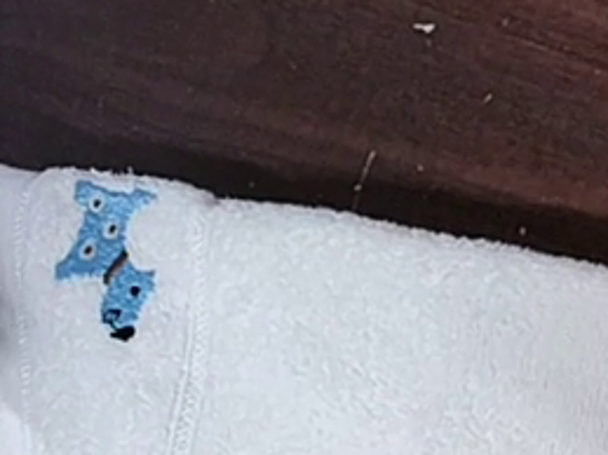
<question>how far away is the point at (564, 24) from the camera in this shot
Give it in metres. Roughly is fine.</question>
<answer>About 0.18 metres</answer>
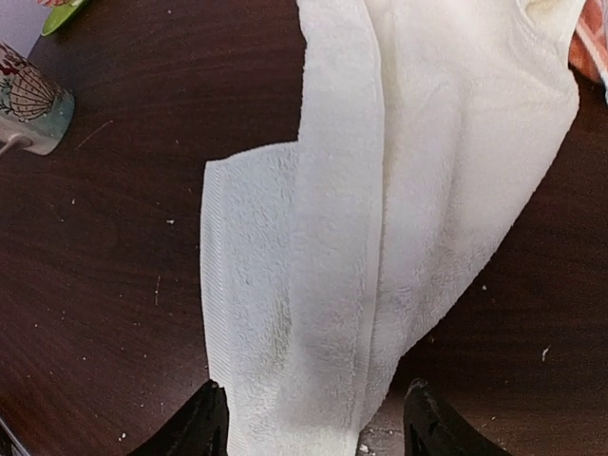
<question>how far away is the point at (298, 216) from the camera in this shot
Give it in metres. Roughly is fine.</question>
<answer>About 0.16 metres</answer>
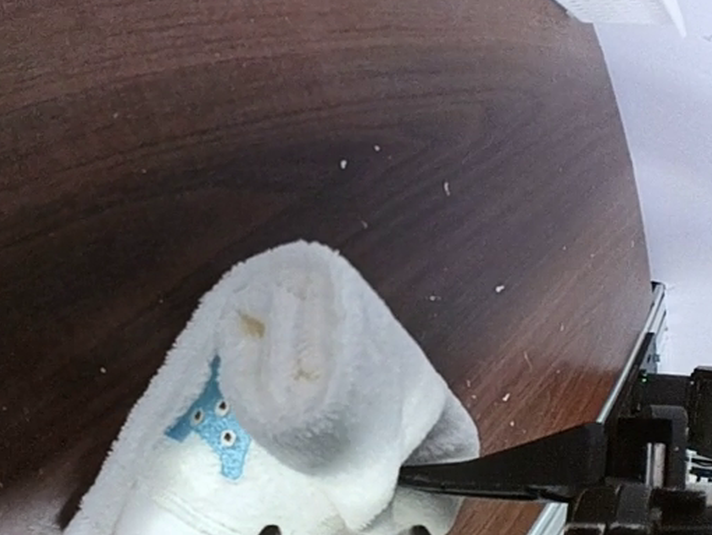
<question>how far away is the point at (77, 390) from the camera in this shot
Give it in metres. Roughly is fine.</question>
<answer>About 0.11 metres</answer>
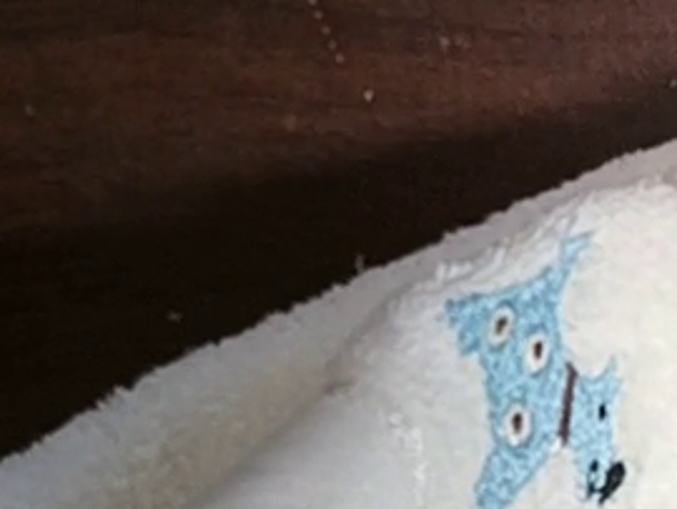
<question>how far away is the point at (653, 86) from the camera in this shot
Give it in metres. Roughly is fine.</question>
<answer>About 0.15 metres</answer>
